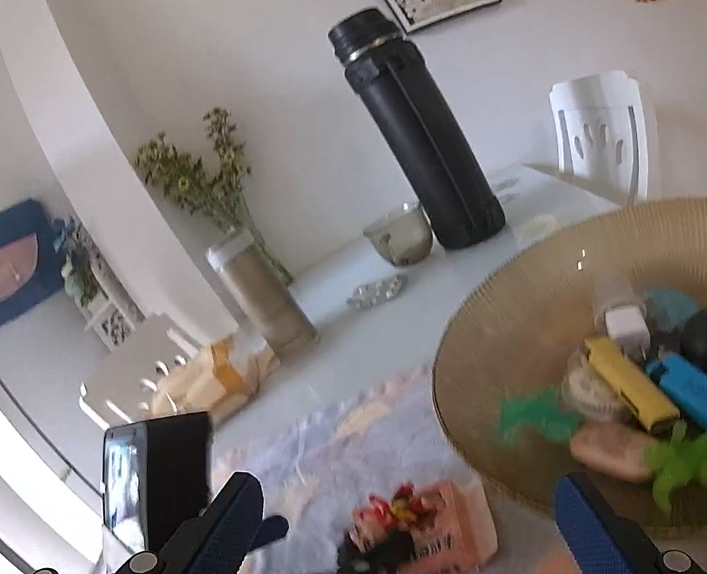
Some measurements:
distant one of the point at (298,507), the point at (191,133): the point at (191,133)
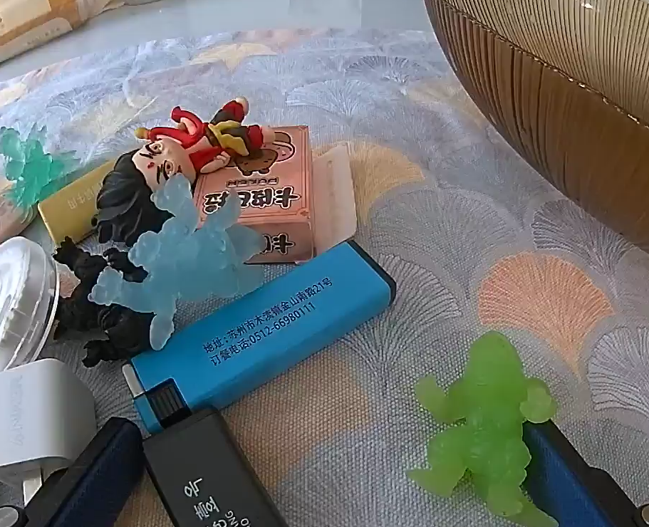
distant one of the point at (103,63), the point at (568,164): the point at (103,63)
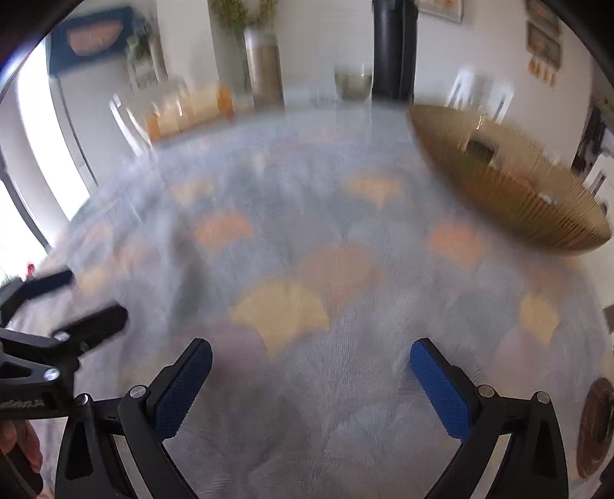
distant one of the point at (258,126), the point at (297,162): the point at (258,126)
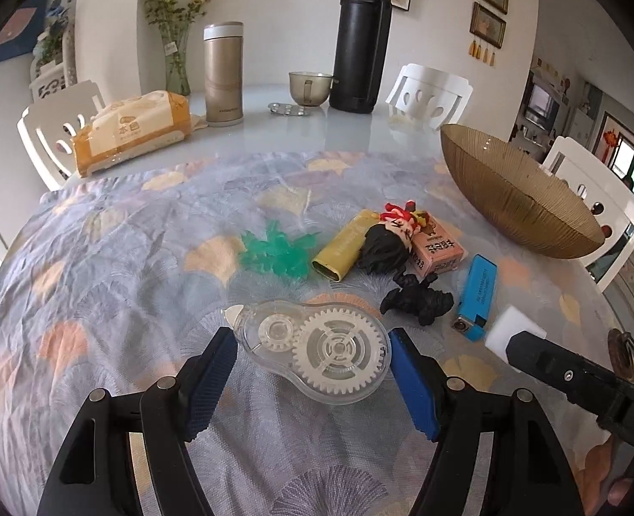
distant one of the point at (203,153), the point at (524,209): the point at (203,153)
